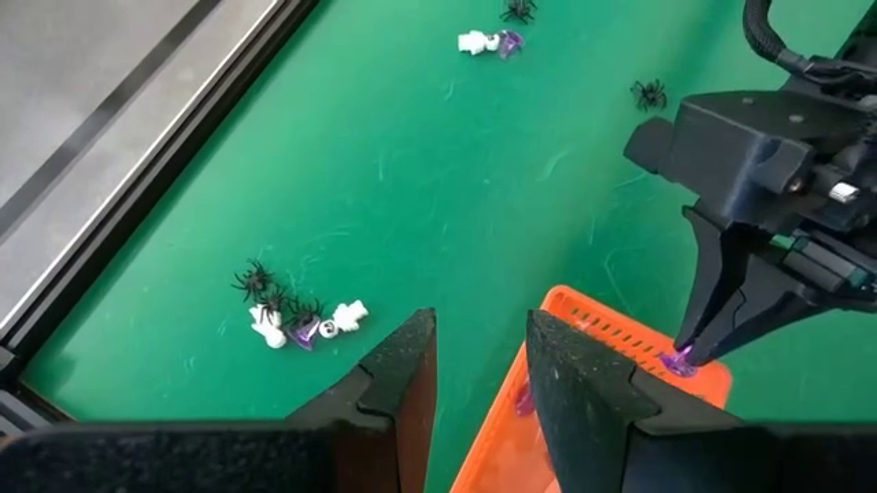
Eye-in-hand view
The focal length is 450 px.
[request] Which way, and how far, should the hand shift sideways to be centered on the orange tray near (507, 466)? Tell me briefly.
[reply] Best guess: 3 cm to the right.
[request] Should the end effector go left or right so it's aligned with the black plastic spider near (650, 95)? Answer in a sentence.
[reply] That's right.
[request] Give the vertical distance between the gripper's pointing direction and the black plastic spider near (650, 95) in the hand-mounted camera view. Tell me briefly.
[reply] Approximately 5 cm up.
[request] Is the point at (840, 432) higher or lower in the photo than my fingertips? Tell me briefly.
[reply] The point at (840, 432) is lower in the photo.
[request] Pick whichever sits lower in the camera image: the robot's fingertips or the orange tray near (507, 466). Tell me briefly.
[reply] The orange tray near (507, 466) is lower in the camera image.
